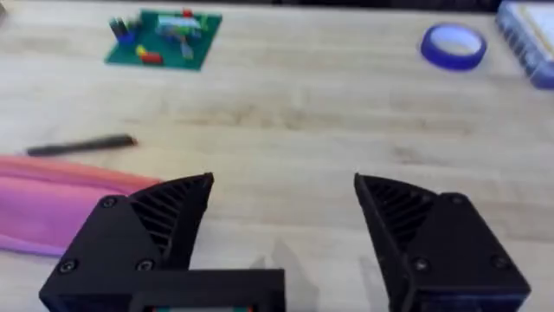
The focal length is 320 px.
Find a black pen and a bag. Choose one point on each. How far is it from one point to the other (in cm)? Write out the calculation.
Black pen: at (82, 146), depth ≈ 40.9 cm
Bag: at (61, 204), depth ≈ 28.4 cm
Offset in the image plane ≈ 8.0 cm
Depth offset = 40.9 - 28.4 = 12.5 cm
Distance = √(offset in the image plane² + depth offset²) = √(8.0² + 12.5²) = 14.8 cm
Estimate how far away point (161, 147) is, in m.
0.41
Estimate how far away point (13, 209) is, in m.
0.29
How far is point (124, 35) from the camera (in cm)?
54.0
